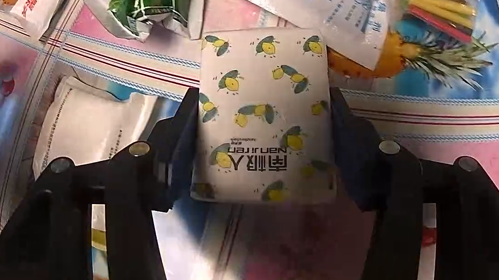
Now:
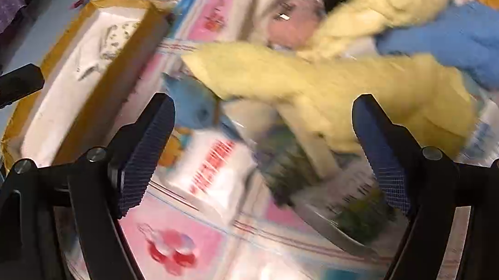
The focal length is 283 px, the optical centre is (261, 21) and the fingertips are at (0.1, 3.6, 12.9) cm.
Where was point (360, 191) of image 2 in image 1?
out of view
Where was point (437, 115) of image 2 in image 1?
out of view
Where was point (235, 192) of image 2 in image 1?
[52, 6]
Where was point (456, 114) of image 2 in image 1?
out of view
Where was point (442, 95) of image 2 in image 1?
out of view
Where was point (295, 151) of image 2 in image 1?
out of view
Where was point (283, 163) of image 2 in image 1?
out of view
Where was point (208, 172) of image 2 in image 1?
out of view
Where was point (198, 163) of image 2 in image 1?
out of view
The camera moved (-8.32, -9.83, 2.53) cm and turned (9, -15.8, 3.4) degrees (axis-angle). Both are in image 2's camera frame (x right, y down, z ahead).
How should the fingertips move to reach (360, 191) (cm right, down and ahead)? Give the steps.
In image 1: out of view, so can't triangulate
Depth ≈ 13.8 cm
Right of the camera ≈ 5.9 cm
Down from the camera ≈ 10.1 cm
Offset = (right, down, depth) - fingertips = (5.9, 10.1, 13.8) - (0.1, 3.6, 12.9) = (5.8, 6.5, 0.9) cm
Between the fingers? no
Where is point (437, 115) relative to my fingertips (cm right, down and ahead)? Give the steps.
In image 1: out of view, so can't triangulate
Depth ≈ 14.4 cm
Right of the camera ≈ 11.0 cm
Down from the camera ≈ 5.9 cm
Offset = (right, down, depth) - fingertips = (11.0, 5.9, 14.4) - (0.1, 3.6, 12.9) = (10.9, 2.3, 1.5) cm
Between the fingers? no
